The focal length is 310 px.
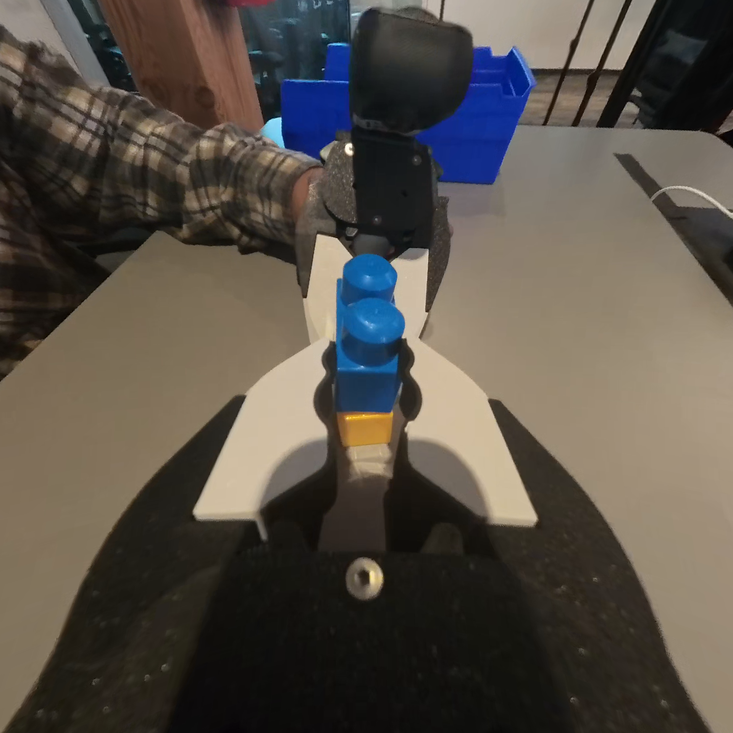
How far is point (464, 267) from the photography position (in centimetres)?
30.8

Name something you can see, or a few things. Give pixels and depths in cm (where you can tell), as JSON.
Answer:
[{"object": "black tape strip", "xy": [650, 186], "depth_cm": 40.1}, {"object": "blue block", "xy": [365, 385], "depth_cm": 14.0}, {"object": "yellow block", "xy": [367, 428], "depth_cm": 17.6}, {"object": "white cable", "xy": [681, 188]}, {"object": "grey table", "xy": [555, 317], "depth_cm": 26.4}, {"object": "wooden post", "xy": [178, 59], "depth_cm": 55.6}]

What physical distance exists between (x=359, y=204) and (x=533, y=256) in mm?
220

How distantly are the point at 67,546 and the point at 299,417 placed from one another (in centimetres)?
18.6

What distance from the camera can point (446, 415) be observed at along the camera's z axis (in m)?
0.088

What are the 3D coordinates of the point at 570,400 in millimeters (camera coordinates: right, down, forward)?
(143, 24, 216)

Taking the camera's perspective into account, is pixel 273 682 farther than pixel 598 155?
No

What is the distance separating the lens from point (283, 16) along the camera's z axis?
2.022m

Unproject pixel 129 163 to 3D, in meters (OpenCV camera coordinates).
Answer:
(-0.230, -0.198, 0.299)

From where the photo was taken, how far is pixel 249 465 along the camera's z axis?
0.072 metres

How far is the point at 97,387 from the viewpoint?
0.754 ft

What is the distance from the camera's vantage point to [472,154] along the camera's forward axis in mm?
382

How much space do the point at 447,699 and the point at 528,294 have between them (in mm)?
300

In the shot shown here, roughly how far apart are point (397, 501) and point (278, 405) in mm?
119

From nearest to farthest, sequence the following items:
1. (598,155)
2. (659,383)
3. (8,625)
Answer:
(8,625) → (659,383) → (598,155)

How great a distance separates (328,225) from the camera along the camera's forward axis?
0.192m

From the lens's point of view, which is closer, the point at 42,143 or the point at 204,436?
the point at 204,436

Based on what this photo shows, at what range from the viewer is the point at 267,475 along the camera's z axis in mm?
70
